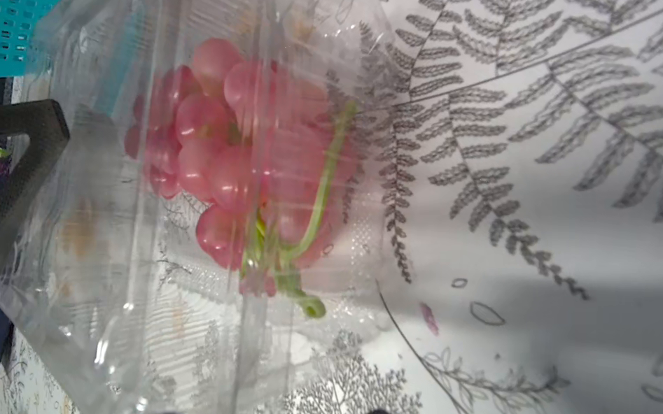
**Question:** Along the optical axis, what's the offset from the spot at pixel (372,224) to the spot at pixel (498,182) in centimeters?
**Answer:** approximately -2.5 cm

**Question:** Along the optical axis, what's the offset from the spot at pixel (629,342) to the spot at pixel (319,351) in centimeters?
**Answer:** approximately 5.6 cm

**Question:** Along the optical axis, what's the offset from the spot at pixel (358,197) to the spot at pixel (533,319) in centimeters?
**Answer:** approximately -3.6 cm

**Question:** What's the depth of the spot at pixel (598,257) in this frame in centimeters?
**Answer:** approximately 10.8 cm

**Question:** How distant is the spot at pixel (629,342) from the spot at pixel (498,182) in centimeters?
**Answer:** approximately 4.0 cm

